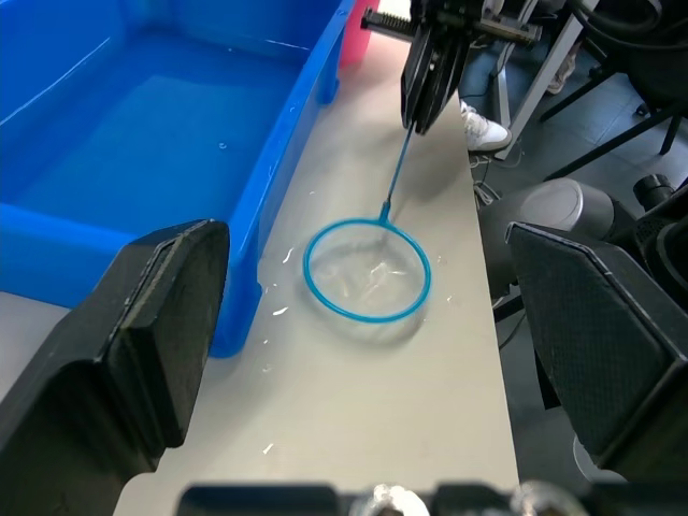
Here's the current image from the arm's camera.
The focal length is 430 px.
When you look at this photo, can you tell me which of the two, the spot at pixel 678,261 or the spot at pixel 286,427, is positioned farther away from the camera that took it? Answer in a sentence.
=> Ranking the spot at pixel 678,261 and the spot at pixel 286,427 by depth, the farther comes out as the spot at pixel 678,261.
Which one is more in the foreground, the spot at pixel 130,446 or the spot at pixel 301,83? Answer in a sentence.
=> In this photo, of the spot at pixel 130,446 and the spot at pixel 301,83, the one closer to the camera is the spot at pixel 130,446.
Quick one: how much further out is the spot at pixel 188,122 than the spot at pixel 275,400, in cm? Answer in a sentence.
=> The depth offset of the spot at pixel 188,122 relative to the spot at pixel 275,400 is 10.1 cm.
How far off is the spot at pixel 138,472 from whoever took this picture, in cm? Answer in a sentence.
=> The scene depth at the spot at pixel 138,472 is 6.7 cm.
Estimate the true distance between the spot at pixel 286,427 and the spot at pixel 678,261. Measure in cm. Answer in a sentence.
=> Going straight from the spot at pixel 286,427 to the spot at pixel 678,261 covers 30.9 cm.
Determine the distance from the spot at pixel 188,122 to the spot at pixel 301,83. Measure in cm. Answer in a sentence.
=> From the spot at pixel 188,122 to the spot at pixel 301,83 it is 12.0 cm.
